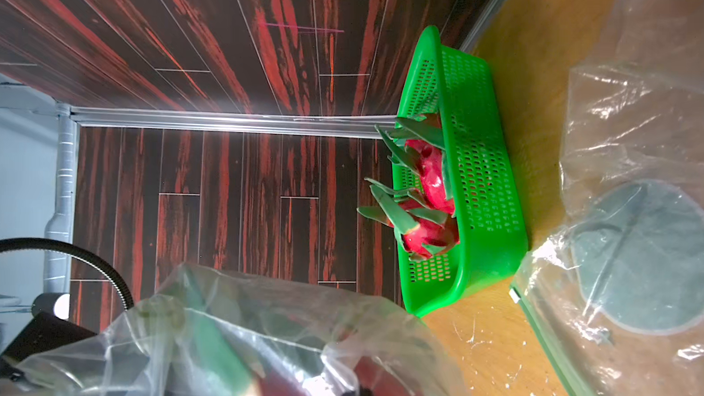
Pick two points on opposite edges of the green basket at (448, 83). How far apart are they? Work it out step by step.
Physical size ~ 30.3 cm
Opposite edges: (462, 52), (463, 296)
Apparent size = sqrt((463 - 462)**2 + (296 - 52)**2) = 244 px
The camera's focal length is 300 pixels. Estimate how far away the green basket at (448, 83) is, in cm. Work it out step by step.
Distance from the camera = focal length * physical size / apparent size = 300 * 30.3 / 244 = 37.3 cm
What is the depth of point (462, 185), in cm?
32.0
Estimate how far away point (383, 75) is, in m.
0.66
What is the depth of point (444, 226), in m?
0.45
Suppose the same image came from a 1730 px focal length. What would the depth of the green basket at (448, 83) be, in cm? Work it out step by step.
Distance from the camera = focal length * physical size / apparent size = 1730 * 30.3 / 244 = 214.8 cm
